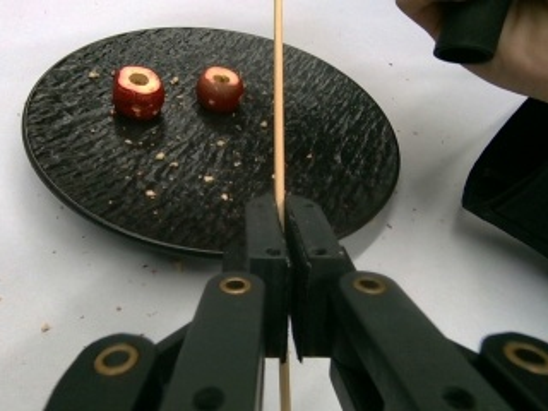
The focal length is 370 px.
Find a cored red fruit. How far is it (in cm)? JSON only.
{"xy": [137, 81], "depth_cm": 21.7}
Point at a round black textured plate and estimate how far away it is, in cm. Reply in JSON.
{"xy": [160, 177], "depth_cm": 18.6}
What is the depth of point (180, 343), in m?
0.068
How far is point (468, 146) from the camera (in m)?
0.268
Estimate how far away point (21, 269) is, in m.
0.155
